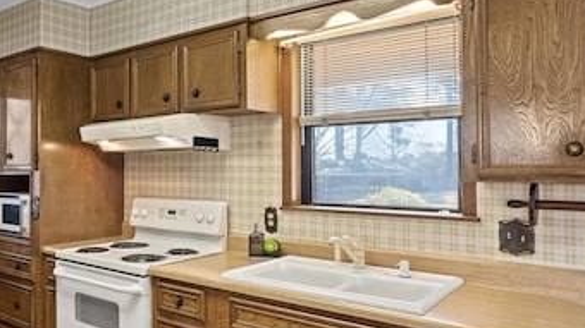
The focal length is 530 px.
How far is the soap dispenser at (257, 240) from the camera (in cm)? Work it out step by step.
Endpoints: (256, 222), (256, 257)
True size ~ 17.9 cm
Apparent size = 257 - 222 = 35 px
Distance from the camera = focal length * true size / apparent size = 530 * 17.9 / 35 = 271.1 cm
